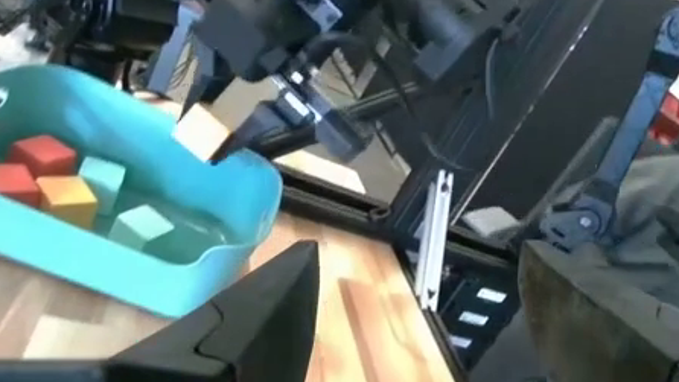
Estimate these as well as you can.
Q: In the camera image, is it false that the red block at pixel <5, 180> isn't on the small teal block at pixel <140, 226>'s left?
A: Yes.
Q: If the arm picks up objects in order from the left of the image to the right, which does it grab first, the small teal block at pixel <140, 226> or the red block at pixel <5, 180>?
A: The red block.
Q: If the gripper shifted slightly right, as seen from its camera, would its distance to the yellow-orange cube at pixel <69, 203> become larger or smaller?
A: Larger.
